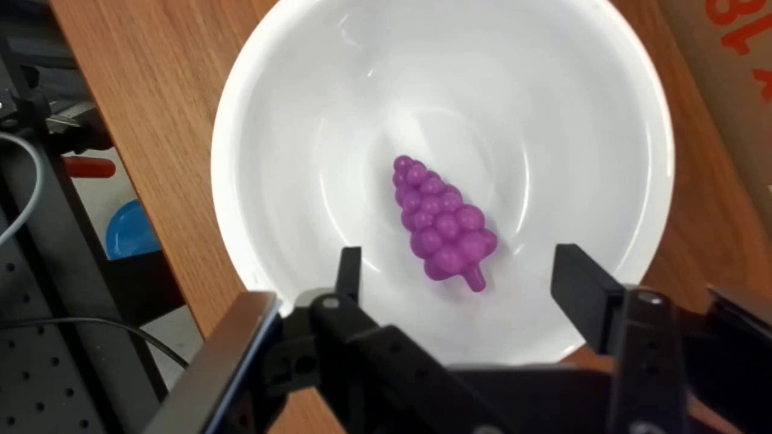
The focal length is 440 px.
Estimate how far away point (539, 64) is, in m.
0.23
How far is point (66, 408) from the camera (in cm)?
33.5
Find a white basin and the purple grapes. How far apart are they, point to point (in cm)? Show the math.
White basin: at (242, 180), depth ≈ 21.0 cm
Purple grapes: at (446, 223), depth ≈ 23.7 cm
Difference in the image plane ≈ 10.3 cm
Depth difference = 23.7 - 21.0 = 2.7 cm
Distance = √(difference in the image plane² + depth difference²) = √(10.3² + 2.7²) = 10.6 cm
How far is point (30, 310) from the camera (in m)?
0.34
